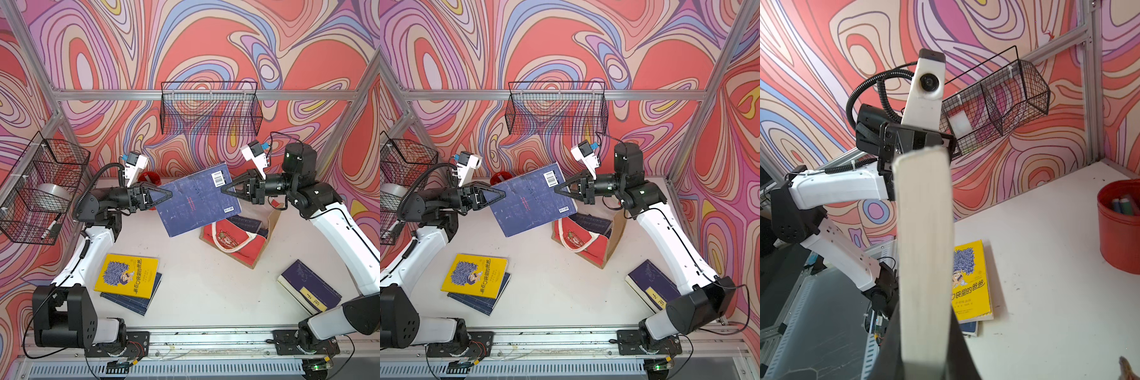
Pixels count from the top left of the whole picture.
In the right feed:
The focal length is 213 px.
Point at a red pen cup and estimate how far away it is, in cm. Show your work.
Pixel: (1136, 230)
Edge pixels: (1136, 179), (1136, 274)
Size in pixels = 274 − 179 = 95 px
Physical size ≈ 18.2 cm
Distance = focal length × physical size ÷ size in pixels = 213 × 18.2 ÷ 95 = 40.8 cm
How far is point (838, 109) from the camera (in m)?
0.656
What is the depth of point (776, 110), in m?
0.651
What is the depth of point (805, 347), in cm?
67.4
